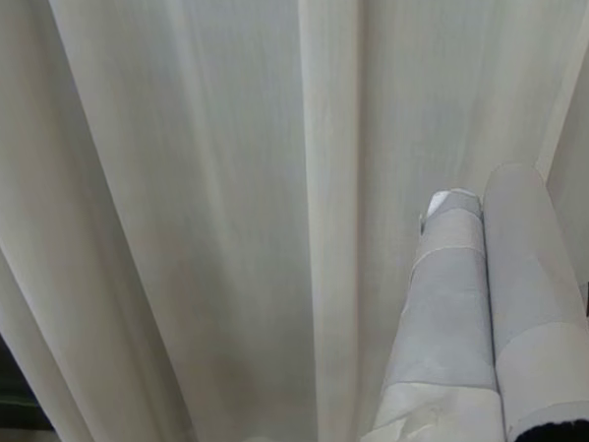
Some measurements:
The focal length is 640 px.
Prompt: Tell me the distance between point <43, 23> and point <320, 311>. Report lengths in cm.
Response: 34.0 centimetres

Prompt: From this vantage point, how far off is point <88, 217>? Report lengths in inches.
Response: 27.7 inches

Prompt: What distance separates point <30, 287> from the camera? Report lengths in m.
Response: 0.674 metres

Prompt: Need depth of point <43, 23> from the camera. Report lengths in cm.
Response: 56.7 centimetres

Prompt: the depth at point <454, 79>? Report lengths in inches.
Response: 19.3 inches

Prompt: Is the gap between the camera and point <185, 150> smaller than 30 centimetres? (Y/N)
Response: N

